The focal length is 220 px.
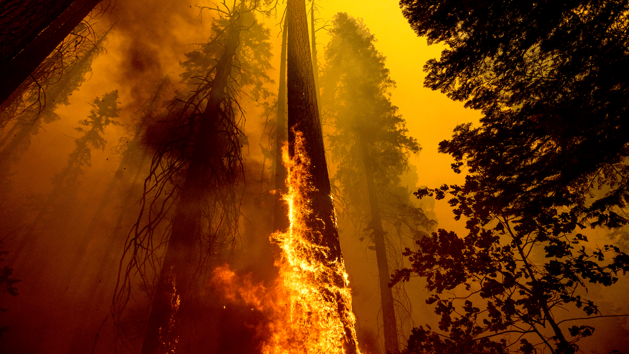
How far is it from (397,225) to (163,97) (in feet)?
67.8

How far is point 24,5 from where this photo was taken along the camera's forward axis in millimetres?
2367

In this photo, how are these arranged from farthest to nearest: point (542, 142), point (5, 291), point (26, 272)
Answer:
point (26, 272), point (5, 291), point (542, 142)

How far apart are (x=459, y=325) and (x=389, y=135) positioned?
9167mm

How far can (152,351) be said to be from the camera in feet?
10.3

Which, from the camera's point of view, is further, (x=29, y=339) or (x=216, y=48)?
(x=29, y=339)

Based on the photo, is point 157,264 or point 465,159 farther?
point 157,264

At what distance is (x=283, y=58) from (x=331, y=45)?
4.62 metres

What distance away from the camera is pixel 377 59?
12078 mm

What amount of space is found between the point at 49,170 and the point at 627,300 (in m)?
64.8

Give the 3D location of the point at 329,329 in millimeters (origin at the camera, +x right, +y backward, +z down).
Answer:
(175, -2516, 1774)

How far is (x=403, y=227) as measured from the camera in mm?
16141

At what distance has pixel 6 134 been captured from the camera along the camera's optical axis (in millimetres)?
18281

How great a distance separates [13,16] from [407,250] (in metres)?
5.66

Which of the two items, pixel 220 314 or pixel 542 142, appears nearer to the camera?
pixel 542 142

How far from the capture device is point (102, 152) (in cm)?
2020

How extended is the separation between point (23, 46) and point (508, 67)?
21.2ft

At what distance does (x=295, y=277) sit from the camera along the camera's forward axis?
283 cm

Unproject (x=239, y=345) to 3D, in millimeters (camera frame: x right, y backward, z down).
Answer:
(-3624, -10359, 8109)

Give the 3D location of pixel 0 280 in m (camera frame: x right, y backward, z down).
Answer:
(-7.27, -4.99, 2.38)

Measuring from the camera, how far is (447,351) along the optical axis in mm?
2537

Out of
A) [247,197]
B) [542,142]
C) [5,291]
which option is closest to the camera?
[542,142]

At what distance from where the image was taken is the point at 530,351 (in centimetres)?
236
